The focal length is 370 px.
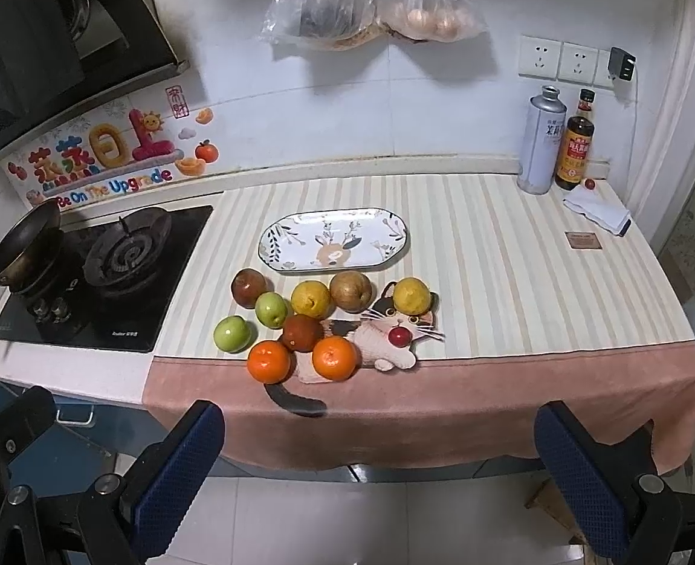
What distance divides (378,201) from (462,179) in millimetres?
205

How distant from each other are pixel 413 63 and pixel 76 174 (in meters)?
0.943

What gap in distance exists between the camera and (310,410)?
1.616 ft

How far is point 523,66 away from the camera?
0.591 metres

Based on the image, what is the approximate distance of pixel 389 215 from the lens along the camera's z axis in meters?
0.697

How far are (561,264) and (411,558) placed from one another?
949 millimetres

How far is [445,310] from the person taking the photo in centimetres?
57.2

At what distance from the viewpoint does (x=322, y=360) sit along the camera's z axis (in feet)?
1.648

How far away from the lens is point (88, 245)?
0.843 meters

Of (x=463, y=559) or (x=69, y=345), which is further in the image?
(x=463, y=559)

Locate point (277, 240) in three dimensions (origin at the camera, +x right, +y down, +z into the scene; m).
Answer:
(-0.135, -0.082, 0.713)

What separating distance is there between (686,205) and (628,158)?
0.194 m

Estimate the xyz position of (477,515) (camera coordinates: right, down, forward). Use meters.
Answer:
(0.397, 0.734, 0.957)

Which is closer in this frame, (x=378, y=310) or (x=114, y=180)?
(x=378, y=310)

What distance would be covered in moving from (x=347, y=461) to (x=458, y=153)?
67.7cm

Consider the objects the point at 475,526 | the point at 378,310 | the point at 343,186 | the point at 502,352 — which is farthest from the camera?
the point at 475,526

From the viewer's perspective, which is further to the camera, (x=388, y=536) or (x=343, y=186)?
(x=388, y=536)

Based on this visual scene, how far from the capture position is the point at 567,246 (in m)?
0.624

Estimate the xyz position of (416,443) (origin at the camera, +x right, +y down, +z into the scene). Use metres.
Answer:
(0.103, 0.248, 0.530)

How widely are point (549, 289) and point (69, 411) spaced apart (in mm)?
988

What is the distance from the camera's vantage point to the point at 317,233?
717 mm

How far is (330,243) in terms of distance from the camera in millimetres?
693

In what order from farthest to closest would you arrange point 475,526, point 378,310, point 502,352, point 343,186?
1. point 475,526
2. point 343,186
3. point 378,310
4. point 502,352
